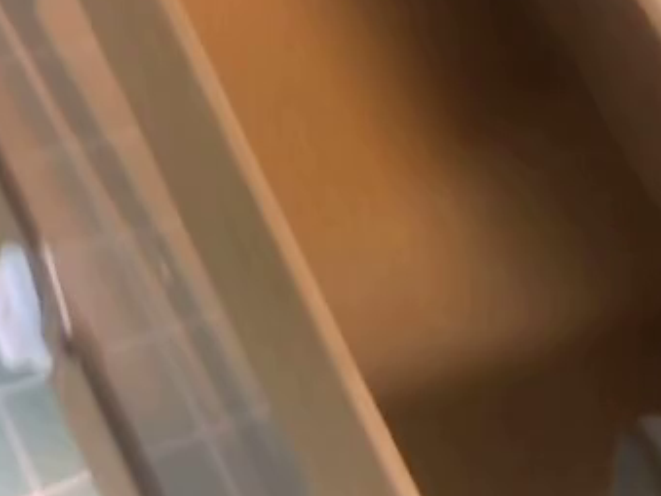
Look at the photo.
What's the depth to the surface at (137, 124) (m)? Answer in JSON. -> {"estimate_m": 0.301}
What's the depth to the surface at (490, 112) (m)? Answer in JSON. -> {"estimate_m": 0.564}
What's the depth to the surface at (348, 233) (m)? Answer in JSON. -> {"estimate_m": 0.485}
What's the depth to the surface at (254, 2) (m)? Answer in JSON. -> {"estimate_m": 0.507}
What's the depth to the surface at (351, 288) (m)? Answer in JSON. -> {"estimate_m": 0.475}
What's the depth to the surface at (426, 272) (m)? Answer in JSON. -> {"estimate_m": 0.498}
